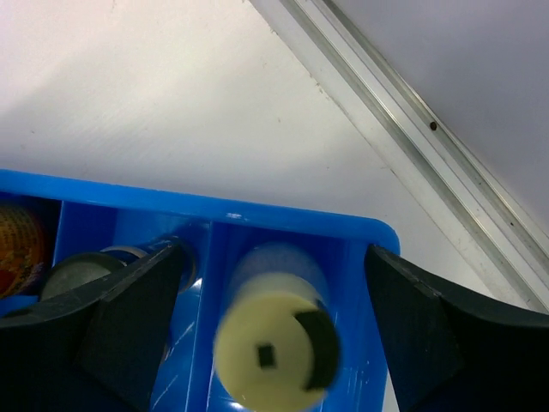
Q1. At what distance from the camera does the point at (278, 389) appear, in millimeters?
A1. Approx. 121 mm

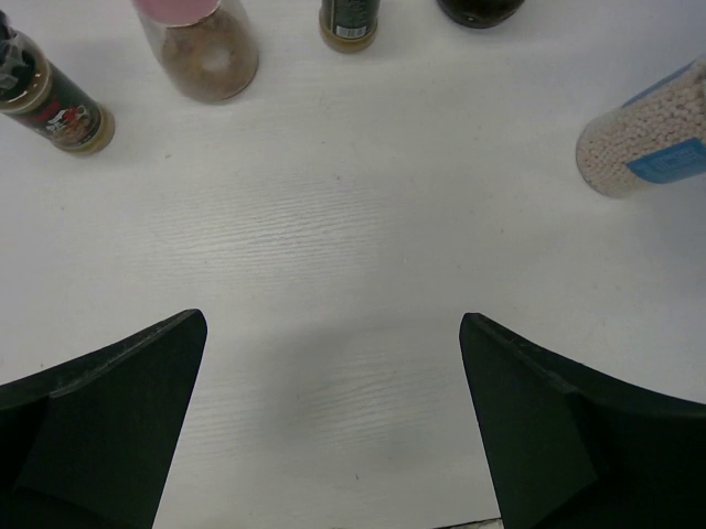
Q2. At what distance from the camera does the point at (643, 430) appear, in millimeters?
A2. Approx. 58 mm

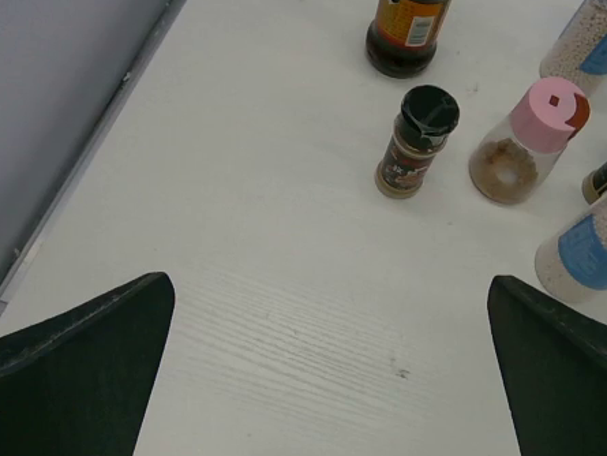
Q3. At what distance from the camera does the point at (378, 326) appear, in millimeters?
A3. Approx. 399 mm

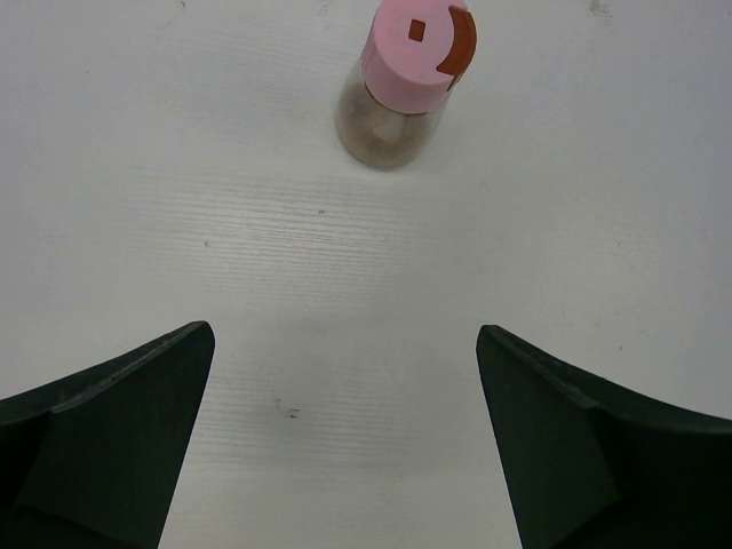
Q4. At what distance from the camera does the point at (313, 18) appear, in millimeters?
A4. Approx. 291 mm

